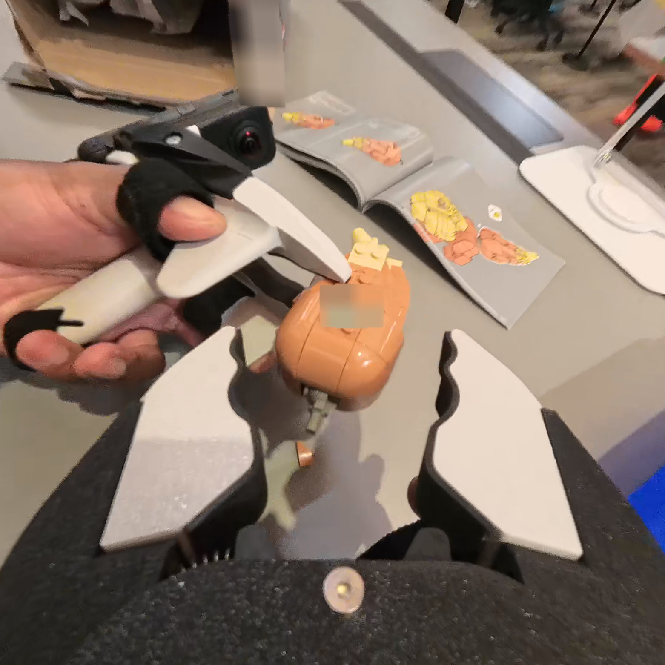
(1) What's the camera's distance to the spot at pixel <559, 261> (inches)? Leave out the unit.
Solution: 13.9
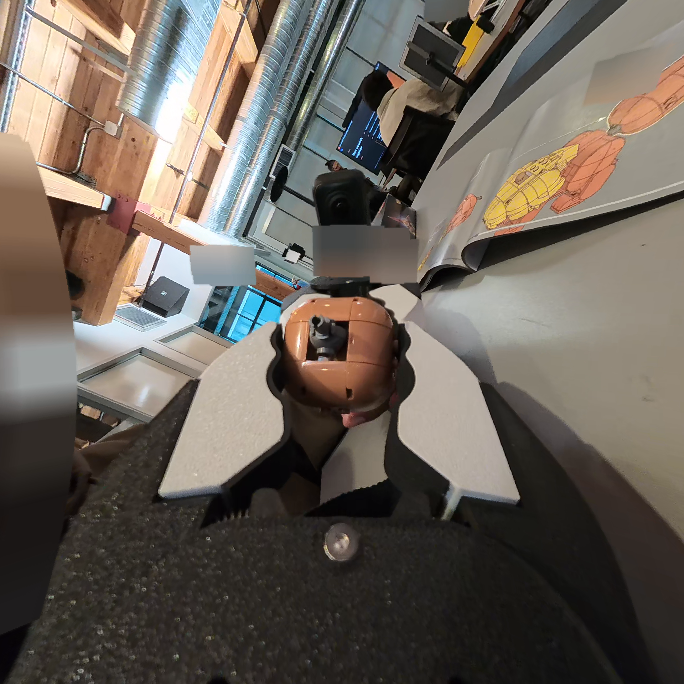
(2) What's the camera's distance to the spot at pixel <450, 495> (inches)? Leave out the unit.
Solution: 2.5
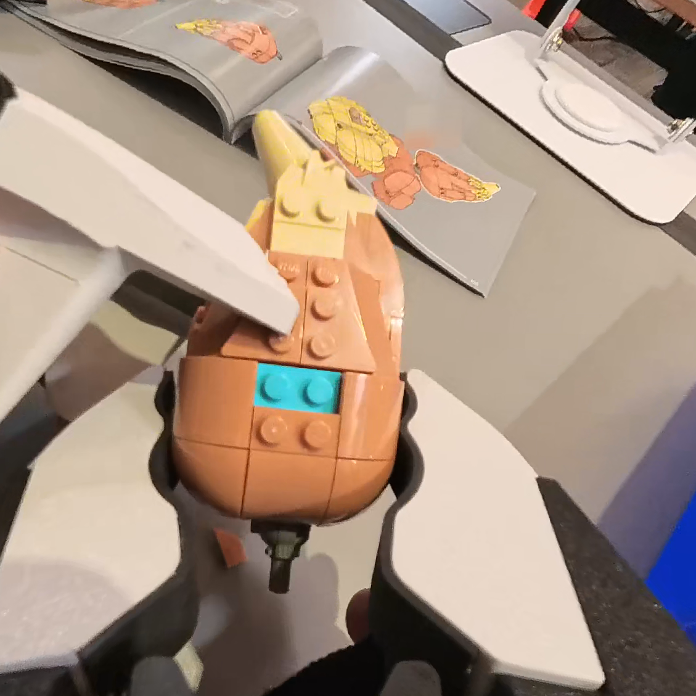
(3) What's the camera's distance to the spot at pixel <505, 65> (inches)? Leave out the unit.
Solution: 19.4
